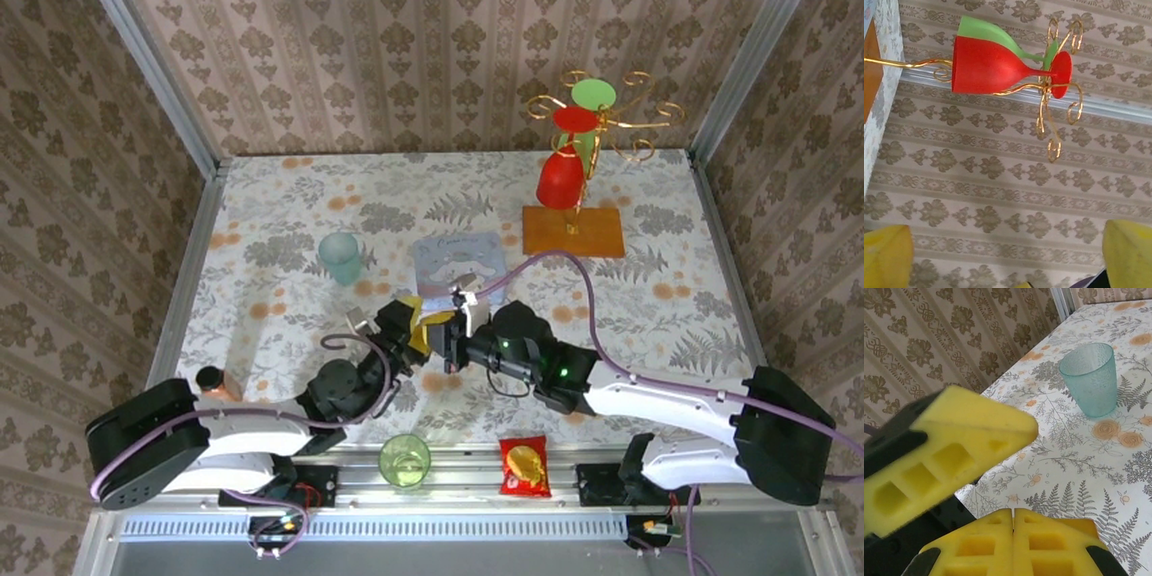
Sideways move to line up with the gold stand seen at (1048, 90), please. Give it in inches.
2.9 in to the right

Given the gripper's current pointing direction, how far ahead of the fingertips is the gold stand seen at (1048, 90) in inches?
approximately 15.7 in

